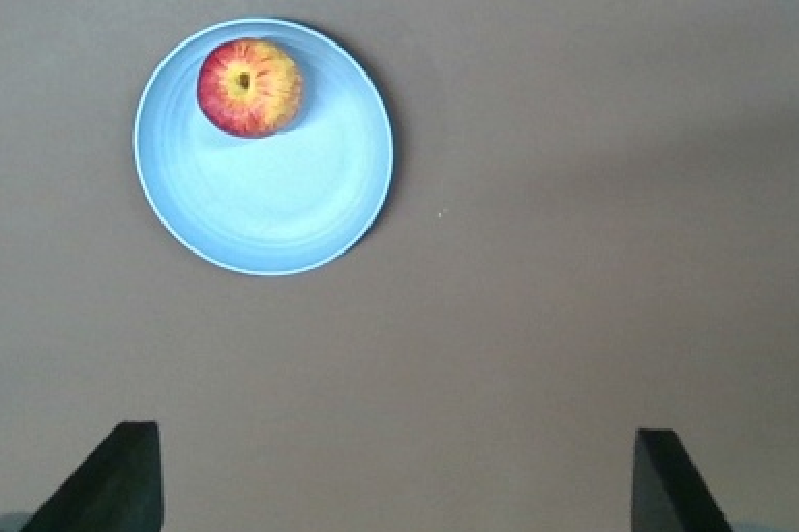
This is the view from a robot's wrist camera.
I'm curious how wide the blue plate at (280, 203) is. (Unit: centimeters)
=> 19.7 cm wide.
How broad is the apple at (251, 81) in centimeters?
=> That'd be about 7.2 cm.
How far is the apple at (251, 81) from where the picture was taken in centimeters?
=> 56.3 cm.
I want to know how far the blue plate at (280, 203) is from the camera. (Unit: centimeters)
=> Its depth is about 63.5 cm.
what is distance between the apple at (251, 81) and the blue plate at (280, 203)
(Unit: centimeters)
=> That's roughly 11.4 cm.
